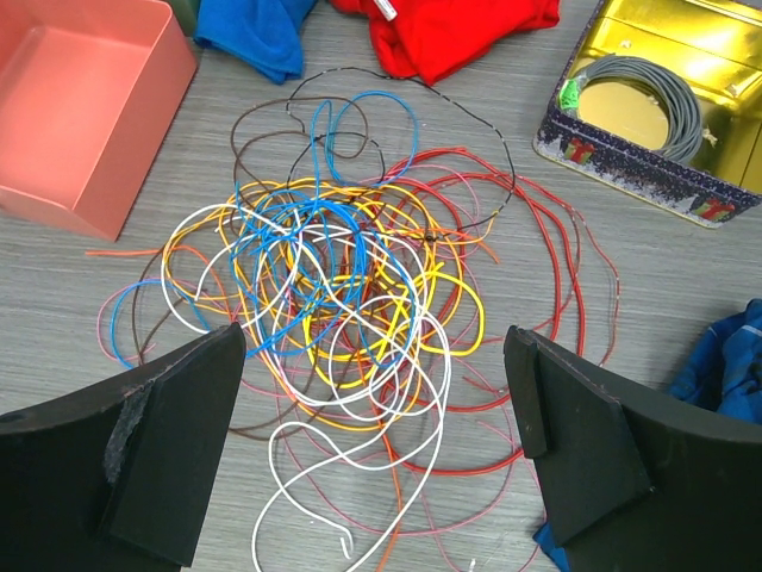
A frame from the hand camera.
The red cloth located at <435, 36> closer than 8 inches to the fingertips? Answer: no
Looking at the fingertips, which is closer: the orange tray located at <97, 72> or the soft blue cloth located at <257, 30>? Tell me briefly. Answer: It would be the soft blue cloth.
